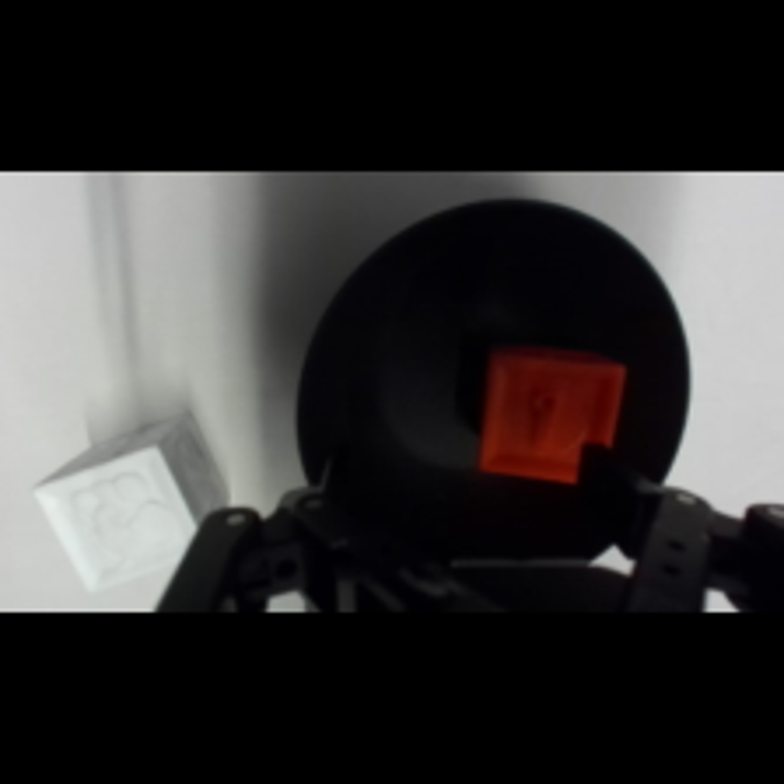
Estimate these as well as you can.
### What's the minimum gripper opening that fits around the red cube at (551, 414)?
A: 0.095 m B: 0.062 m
B

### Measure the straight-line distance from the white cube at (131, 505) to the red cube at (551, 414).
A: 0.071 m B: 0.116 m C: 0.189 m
C

